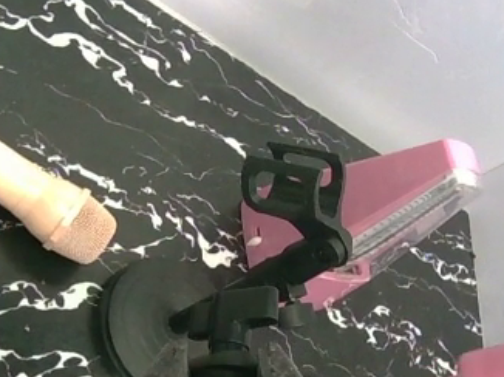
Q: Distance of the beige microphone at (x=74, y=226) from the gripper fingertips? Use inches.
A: 10.9 inches
